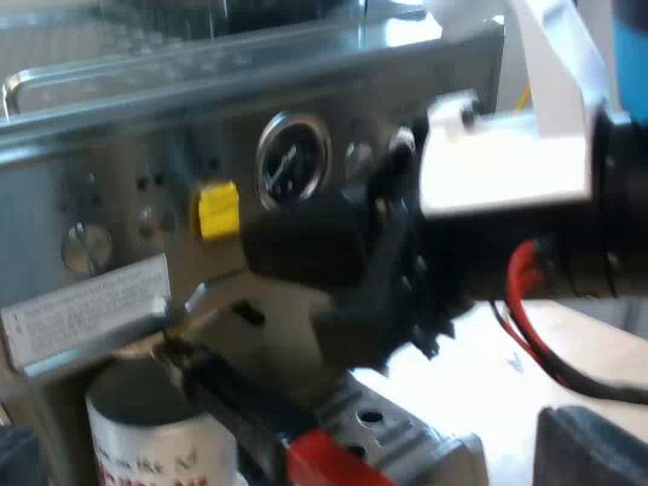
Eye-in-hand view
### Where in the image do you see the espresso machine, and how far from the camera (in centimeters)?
<56, 171>, 25.6 cm

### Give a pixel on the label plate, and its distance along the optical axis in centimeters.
<86, 312>, 28.5 cm

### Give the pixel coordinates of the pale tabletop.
<503, 400>

